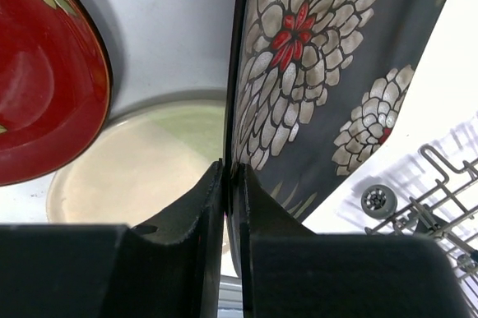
Before I do anything, I need to know how wide the small wheel at (379,198) is. I need it in millimeters. Number only.
34
